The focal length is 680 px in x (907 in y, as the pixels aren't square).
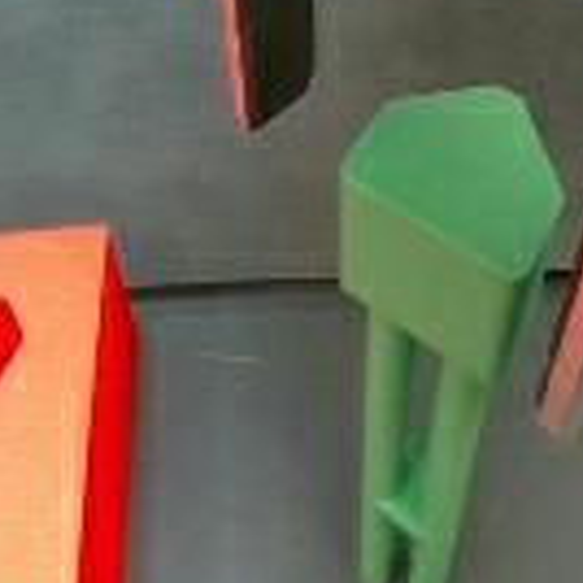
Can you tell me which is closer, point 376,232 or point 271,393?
point 376,232

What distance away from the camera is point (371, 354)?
16.9 centimetres

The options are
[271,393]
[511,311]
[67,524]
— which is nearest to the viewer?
[511,311]

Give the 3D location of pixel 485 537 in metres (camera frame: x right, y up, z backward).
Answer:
(0.074, -0.071, -0.251)

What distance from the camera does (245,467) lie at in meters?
0.274

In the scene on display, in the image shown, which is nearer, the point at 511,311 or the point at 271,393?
the point at 511,311

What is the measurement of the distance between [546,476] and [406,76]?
14.2 centimetres

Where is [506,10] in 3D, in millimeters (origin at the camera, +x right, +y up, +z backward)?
(95, 92, -297)

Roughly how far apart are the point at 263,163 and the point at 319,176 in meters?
0.025

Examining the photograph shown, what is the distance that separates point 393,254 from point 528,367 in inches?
7.00

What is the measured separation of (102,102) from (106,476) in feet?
0.419

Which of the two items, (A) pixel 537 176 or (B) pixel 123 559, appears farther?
(B) pixel 123 559

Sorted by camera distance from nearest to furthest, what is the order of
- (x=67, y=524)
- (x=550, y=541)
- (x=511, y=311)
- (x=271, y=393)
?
1. (x=511, y=311)
2. (x=67, y=524)
3. (x=550, y=541)
4. (x=271, y=393)

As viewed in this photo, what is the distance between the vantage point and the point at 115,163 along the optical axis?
0.309m

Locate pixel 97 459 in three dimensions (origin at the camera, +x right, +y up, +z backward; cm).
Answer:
(-6.5, -4.3, -23.4)

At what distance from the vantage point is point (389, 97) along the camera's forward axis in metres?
0.303

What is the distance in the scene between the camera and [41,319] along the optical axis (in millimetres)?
252

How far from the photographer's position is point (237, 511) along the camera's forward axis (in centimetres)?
26.4

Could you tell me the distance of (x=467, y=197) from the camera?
129 mm

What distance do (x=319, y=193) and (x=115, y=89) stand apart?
0.306 ft

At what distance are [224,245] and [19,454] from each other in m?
0.118

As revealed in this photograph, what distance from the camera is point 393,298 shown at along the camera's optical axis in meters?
0.142

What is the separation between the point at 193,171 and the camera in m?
0.309
